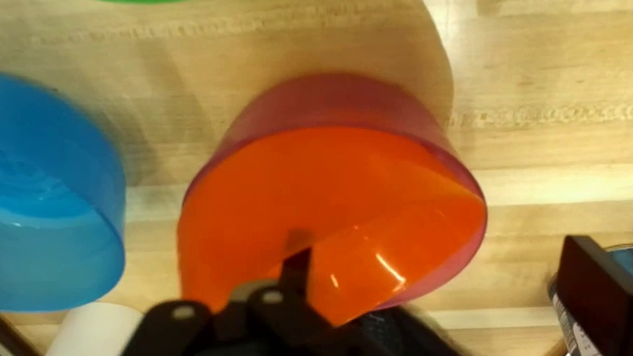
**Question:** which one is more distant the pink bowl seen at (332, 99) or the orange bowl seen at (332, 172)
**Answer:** the pink bowl

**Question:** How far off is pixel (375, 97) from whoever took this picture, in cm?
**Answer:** 17.9 cm

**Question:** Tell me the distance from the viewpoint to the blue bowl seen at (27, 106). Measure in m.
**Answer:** 0.199 m

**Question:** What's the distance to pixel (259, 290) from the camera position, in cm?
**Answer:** 11.8 cm

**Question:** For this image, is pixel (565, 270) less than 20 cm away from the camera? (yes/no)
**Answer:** yes

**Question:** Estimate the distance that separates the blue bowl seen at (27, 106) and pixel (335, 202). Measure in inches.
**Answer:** 5.2 in

